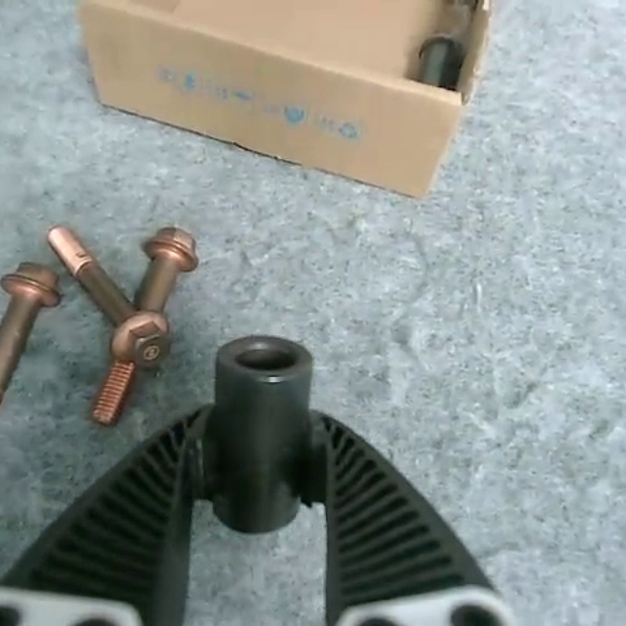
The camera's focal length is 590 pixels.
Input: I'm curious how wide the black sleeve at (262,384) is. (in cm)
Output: 2.2 cm.
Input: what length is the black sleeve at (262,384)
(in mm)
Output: 41 mm.
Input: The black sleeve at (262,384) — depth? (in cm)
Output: 11.1 cm.
